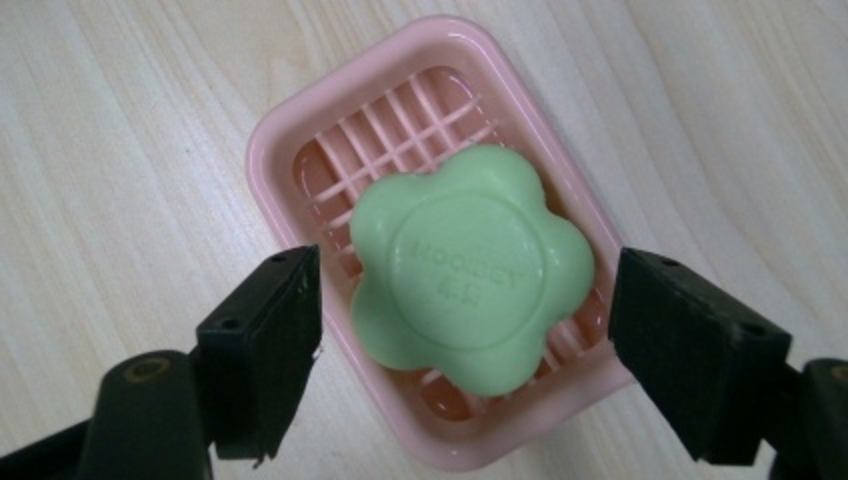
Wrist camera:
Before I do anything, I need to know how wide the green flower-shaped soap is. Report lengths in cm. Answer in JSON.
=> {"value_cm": 5.6}
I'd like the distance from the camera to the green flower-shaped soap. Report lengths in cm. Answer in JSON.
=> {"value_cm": 10.3}
